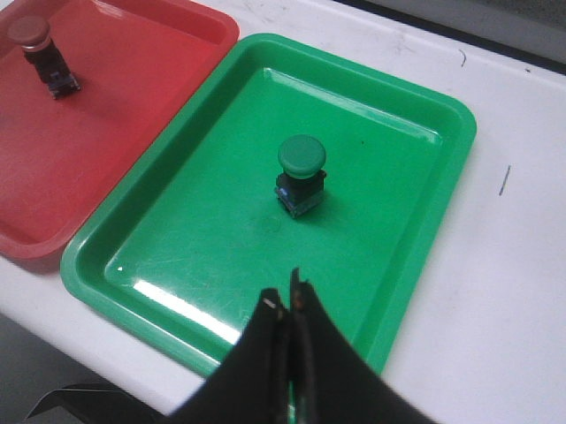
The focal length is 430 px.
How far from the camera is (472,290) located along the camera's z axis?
362 millimetres

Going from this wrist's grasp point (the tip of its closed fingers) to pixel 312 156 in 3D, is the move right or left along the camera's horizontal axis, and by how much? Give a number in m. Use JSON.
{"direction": "right", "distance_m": 0.022}

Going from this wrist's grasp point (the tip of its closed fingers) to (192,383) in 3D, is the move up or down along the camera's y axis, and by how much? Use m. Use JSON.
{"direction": "down", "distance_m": 0.103}

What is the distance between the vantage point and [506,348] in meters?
0.339

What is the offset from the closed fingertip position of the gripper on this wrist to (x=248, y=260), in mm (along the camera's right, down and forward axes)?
(-30, 18, 257)

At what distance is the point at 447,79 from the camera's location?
0.479 m

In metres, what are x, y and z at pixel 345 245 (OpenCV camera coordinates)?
(0.057, 0.038, 0.380)

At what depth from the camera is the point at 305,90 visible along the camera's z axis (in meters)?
0.468

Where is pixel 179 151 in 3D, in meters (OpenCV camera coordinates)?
(-0.096, -0.048, 0.412)

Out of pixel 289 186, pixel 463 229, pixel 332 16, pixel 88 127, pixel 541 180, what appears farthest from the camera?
pixel 332 16

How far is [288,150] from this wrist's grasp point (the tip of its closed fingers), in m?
0.234

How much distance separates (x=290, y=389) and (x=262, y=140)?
1.161ft

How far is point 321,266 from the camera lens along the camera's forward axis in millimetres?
371

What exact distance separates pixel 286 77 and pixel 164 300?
268 millimetres

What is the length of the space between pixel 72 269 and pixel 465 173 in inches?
13.98

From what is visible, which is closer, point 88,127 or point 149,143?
point 149,143

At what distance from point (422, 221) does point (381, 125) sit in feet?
0.412

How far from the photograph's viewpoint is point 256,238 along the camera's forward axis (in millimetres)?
384

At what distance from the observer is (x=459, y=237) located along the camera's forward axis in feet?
1.264

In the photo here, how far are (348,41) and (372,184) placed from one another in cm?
19.5

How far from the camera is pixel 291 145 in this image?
13.46 inches

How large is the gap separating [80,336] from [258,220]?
0.557 feet

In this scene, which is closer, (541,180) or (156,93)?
(541,180)

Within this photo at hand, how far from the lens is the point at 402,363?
333mm

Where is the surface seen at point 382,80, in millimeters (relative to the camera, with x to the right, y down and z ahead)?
(102, -121, 436)

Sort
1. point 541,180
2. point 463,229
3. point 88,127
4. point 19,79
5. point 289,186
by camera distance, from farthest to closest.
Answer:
point 19,79 > point 88,127 > point 541,180 > point 463,229 > point 289,186

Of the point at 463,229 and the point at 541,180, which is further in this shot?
the point at 541,180
